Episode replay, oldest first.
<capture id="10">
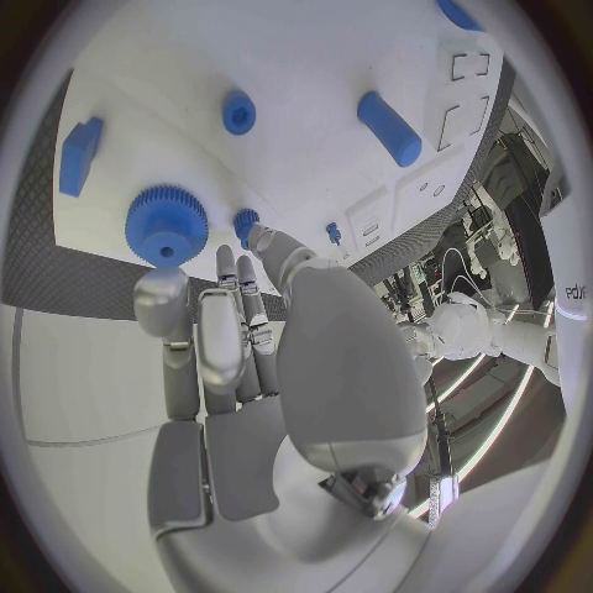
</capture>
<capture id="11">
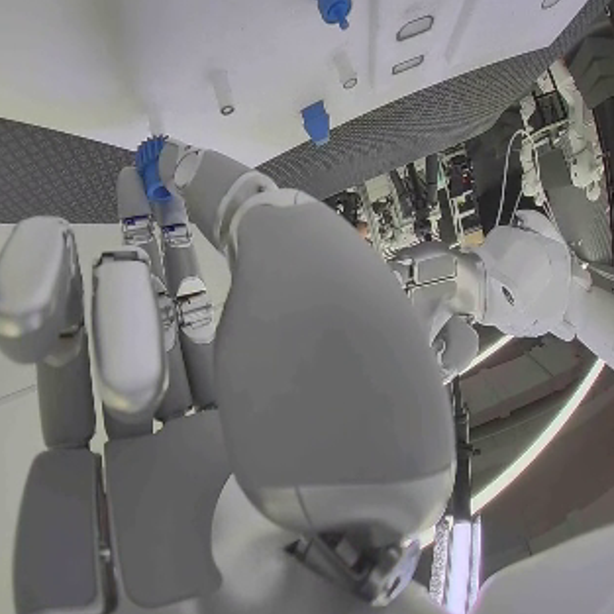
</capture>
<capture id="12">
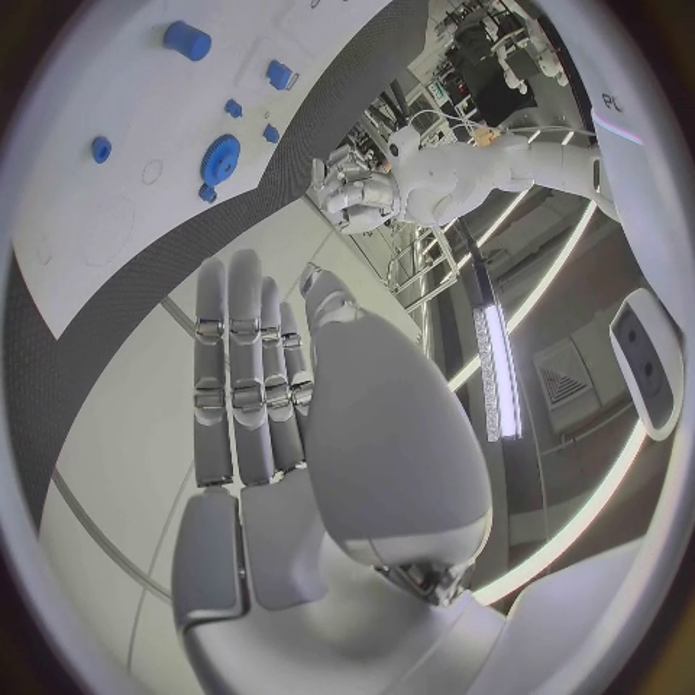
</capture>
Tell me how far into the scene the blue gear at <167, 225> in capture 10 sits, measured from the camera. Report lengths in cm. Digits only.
8.3
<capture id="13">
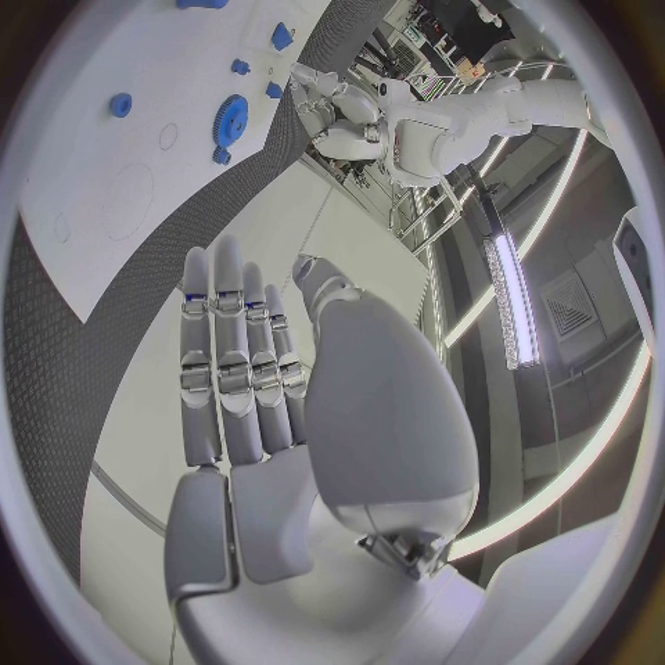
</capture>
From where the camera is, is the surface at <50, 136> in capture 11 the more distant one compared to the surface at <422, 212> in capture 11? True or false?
false
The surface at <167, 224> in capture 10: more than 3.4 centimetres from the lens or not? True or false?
true
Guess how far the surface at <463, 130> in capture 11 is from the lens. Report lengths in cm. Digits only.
42.3
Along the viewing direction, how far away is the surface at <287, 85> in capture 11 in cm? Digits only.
14.8
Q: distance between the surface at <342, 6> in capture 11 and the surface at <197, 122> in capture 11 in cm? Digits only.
11.4
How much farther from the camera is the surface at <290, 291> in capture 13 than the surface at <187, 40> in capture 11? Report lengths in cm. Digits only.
120.1
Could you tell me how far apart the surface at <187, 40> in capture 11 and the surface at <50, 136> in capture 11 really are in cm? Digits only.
10.1
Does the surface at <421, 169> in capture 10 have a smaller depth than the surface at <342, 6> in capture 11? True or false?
false
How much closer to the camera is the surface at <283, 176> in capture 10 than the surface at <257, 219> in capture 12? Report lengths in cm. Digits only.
38.9
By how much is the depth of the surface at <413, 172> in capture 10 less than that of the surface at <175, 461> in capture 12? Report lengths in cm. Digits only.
58.0
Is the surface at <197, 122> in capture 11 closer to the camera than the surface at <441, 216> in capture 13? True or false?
true
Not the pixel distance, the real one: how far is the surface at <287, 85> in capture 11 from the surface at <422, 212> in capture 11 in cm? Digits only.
65.5
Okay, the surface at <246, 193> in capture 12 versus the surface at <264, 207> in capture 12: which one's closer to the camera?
surface at <246, 193> in capture 12
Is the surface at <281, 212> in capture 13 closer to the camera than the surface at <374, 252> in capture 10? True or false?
false
